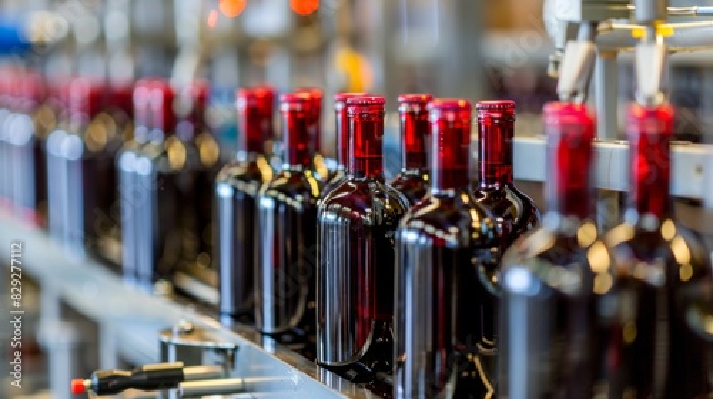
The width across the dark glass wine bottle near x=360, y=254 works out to 7 centimetres.
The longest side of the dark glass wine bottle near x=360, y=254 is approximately 26 centimetres.
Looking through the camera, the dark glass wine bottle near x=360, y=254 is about 162 centimetres away.
